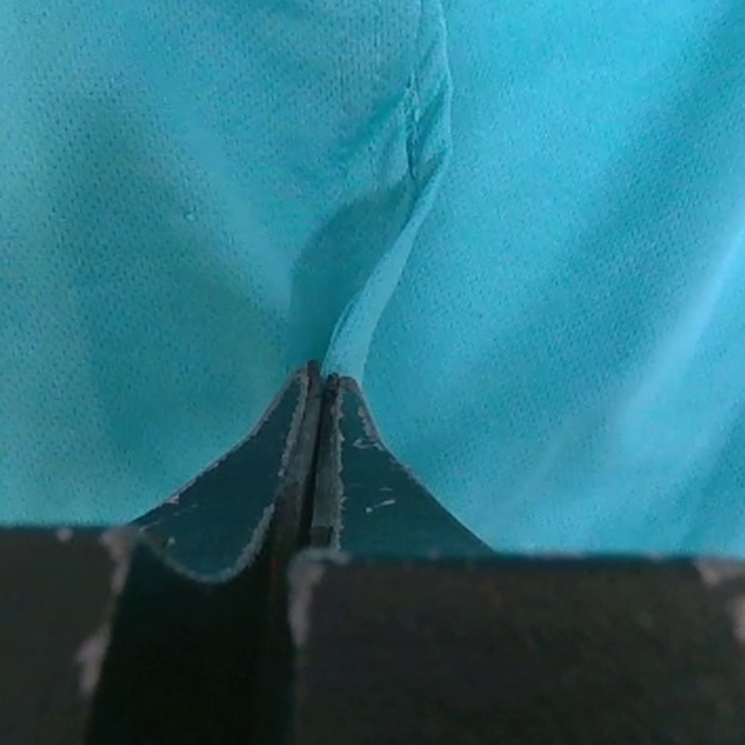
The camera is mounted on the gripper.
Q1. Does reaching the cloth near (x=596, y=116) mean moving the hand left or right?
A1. right

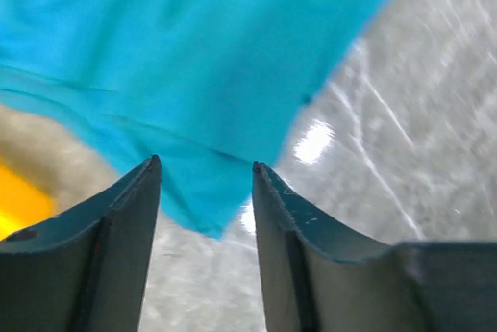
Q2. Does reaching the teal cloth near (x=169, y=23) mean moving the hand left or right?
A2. left

